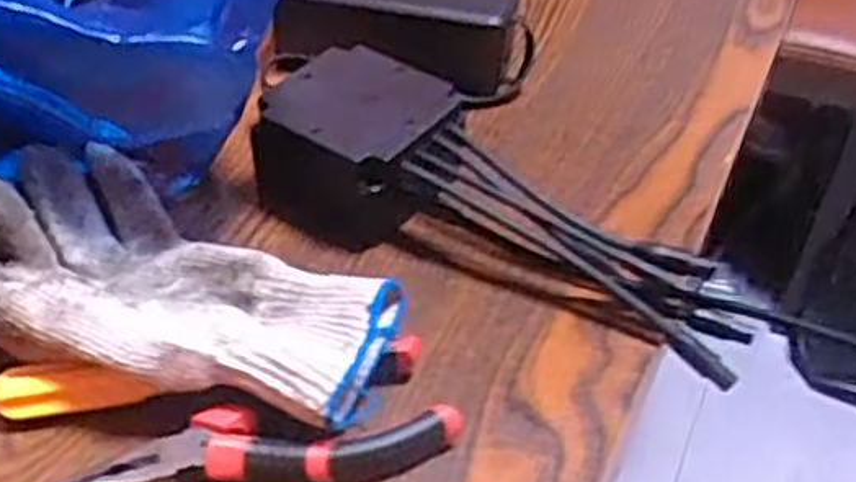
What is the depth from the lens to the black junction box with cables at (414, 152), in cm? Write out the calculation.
Edges: (259, 99), (778, 315)
True size across the line of sight ≈ 25.6 cm
Apparent size = √((778 − 259)² + (315 − 99)²) = 562 px
Focal length ≈ 1050 px
Distance from the camera = focal length × true size ÷ apparent size = 1050 × 25.6 ÷ 562 = 47.8 cm
